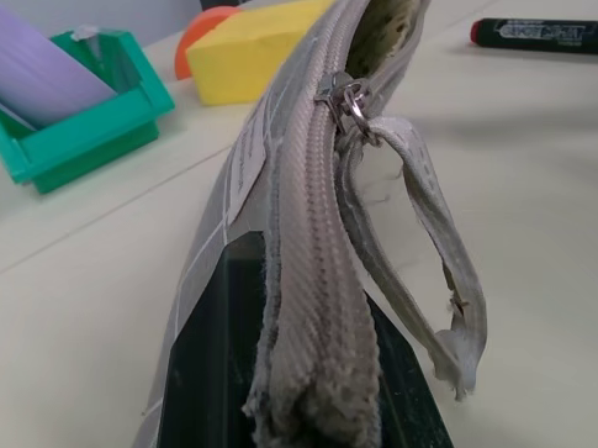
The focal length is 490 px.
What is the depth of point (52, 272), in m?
0.26
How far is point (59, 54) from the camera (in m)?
0.32
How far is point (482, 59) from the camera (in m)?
0.33
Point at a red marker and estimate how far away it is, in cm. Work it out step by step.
Pixel: (554, 33)
Opposite edges: (545, 51), (546, 20)
Size in pixels = sqrt((546 - 545)^2 + (51 - 20)^2) = 31 px
Actual size ≈ 1.9 cm
Depth = focal length * actual size / size in pixels = 490 * 1.9 / 31 = 30.0 cm
